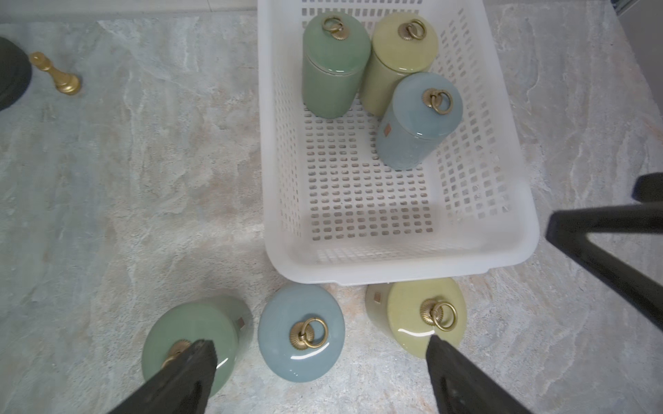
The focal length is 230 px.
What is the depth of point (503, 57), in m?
0.387
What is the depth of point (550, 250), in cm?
33.1
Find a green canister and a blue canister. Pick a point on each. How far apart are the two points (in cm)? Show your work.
Green canister: pixel (334, 71), depth ≈ 26.0 cm
Blue canister: pixel (416, 126), depth ≈ 25.3 cm
Offset across the image ≈ 10.9 cm
Depth offset = 26.0 - 25.3 = 0.7 cm
Total distance = sqrt(offset across the image^2 + depth offset^2) = sqrt(10.9^2 + 0.7^2) = 10.9 cm
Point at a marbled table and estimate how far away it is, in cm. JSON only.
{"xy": [143, 178], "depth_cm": 30.4}
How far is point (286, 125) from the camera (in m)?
0.277
